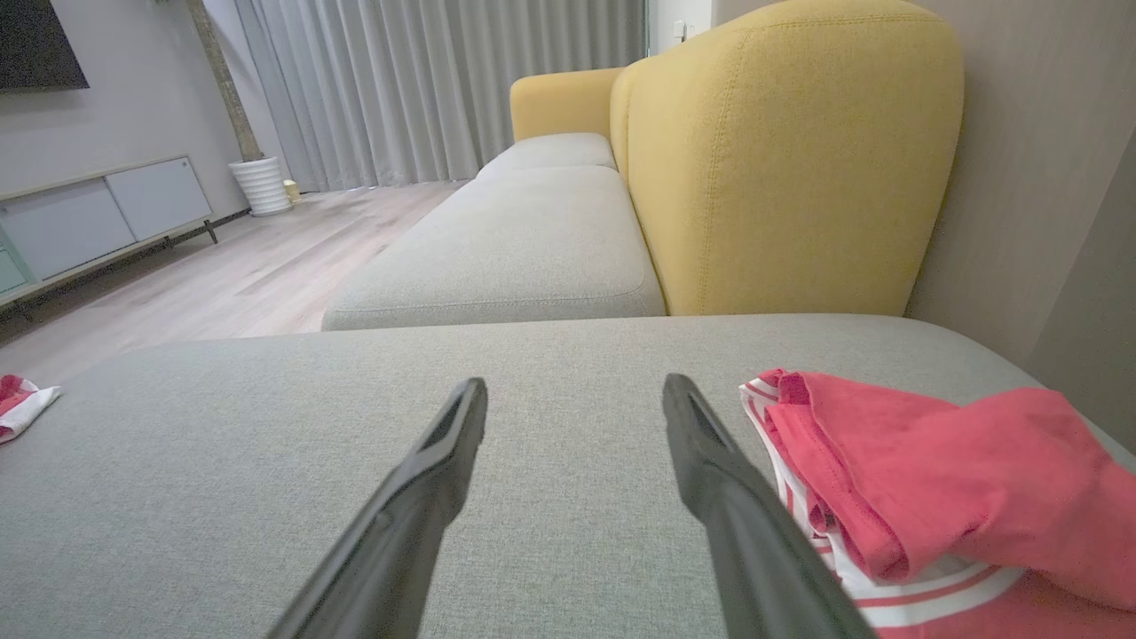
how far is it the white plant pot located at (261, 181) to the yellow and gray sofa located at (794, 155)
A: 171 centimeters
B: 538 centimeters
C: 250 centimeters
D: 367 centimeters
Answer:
D
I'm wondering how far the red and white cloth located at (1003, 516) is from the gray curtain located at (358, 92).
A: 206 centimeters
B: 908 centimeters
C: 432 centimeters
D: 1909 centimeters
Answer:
C
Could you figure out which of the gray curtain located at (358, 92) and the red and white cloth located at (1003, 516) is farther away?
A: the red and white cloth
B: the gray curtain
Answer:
B
